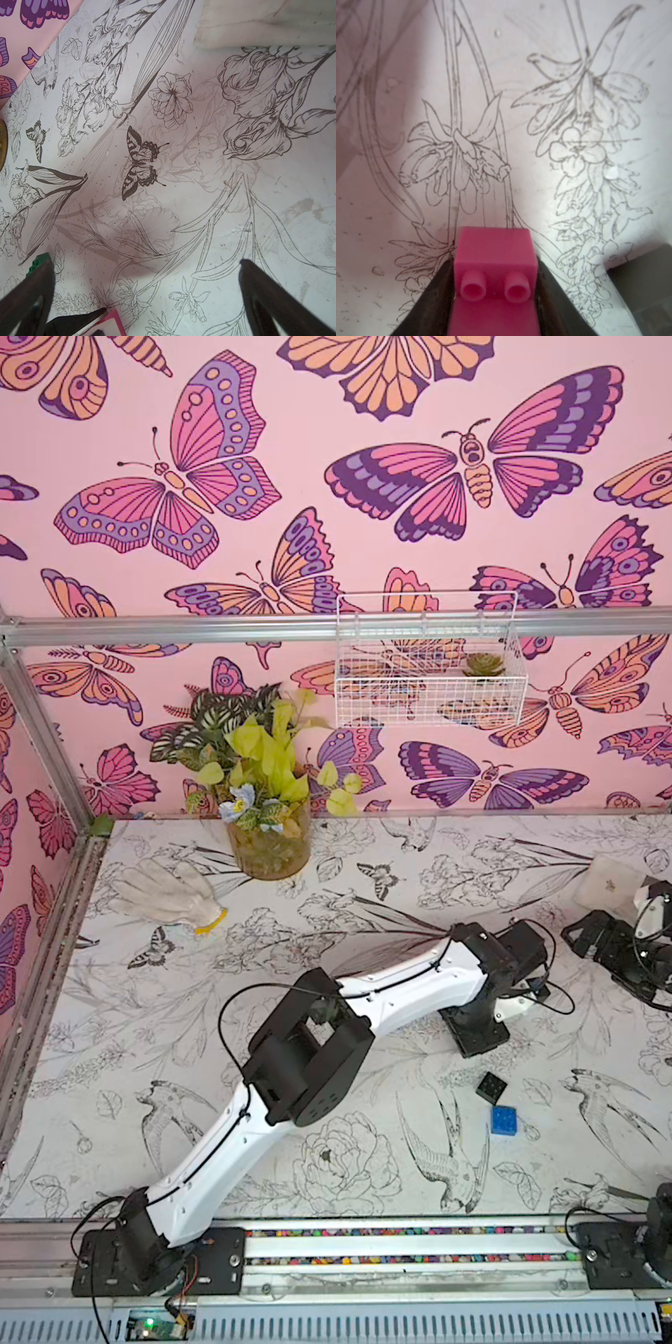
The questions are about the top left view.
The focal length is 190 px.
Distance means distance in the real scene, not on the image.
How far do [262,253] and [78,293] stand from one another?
0.26m

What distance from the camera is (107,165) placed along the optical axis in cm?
26.2

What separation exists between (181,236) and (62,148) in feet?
0.82

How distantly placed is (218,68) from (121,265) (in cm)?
24.4

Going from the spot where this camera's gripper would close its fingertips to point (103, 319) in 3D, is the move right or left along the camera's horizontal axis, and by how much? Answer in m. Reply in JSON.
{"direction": "left", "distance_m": 0.043}

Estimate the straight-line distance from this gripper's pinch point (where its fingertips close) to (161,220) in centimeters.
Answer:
12.3

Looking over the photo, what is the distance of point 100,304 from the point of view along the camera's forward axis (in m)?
0.26

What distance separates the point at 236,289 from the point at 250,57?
0.652ft

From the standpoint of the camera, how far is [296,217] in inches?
6.46

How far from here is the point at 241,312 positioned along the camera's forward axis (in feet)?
0.58

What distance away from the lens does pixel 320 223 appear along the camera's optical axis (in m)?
0.16

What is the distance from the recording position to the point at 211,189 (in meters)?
0.20

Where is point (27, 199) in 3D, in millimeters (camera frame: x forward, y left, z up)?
(361, 292, -62)

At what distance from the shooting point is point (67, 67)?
320mm

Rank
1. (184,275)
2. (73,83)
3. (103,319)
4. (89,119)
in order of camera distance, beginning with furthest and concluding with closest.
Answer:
(73,83) > (89,119) > (184,275) > (103,319)

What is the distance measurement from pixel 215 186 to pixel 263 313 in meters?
0.11

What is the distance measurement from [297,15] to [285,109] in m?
0.07

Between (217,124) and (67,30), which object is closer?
(217,124)

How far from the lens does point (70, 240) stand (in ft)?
0.95

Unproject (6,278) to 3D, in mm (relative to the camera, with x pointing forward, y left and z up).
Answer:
(385, 360, -229)

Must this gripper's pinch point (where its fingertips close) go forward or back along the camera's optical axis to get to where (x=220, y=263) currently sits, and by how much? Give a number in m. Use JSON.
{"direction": "forward", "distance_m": 0.092}

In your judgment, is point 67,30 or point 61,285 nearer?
point 61,285

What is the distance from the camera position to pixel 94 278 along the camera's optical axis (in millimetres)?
261

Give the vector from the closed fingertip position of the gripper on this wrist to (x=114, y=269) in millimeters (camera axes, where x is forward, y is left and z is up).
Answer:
(151, 61, -77)

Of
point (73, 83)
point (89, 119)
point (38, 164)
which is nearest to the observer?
point (89, 119)

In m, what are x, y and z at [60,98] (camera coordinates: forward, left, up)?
(0.325, 0.198, 0.120)
